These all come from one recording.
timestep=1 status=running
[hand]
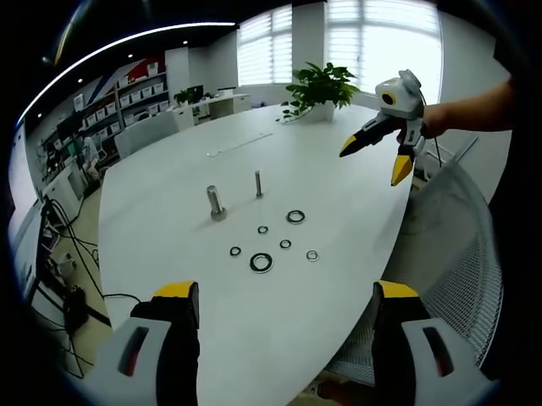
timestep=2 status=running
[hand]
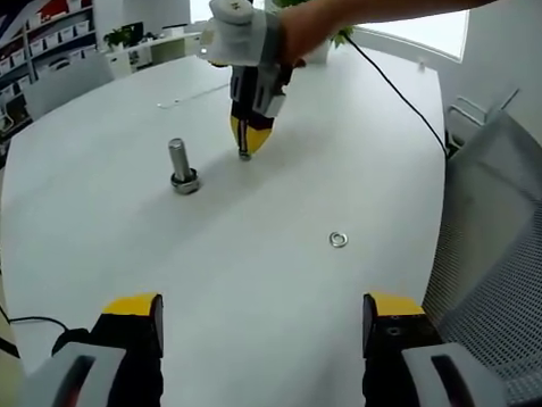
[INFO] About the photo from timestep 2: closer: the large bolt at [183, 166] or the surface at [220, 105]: The large bolt at [183, 166]
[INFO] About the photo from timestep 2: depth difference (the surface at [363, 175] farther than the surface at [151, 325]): 9.6 inches
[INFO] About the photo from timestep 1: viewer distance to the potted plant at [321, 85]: 32.1 inches
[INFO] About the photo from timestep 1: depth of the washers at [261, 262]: 10.3 inches
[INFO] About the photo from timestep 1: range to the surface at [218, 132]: 30.8 inches
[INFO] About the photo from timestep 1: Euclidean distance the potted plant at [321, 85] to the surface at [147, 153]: 38.8 inches
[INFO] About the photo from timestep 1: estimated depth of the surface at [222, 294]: 8.6 inches
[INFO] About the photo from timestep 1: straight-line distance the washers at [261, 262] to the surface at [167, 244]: 7.0 inches
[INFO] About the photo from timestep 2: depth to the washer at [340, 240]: 9.4 inches
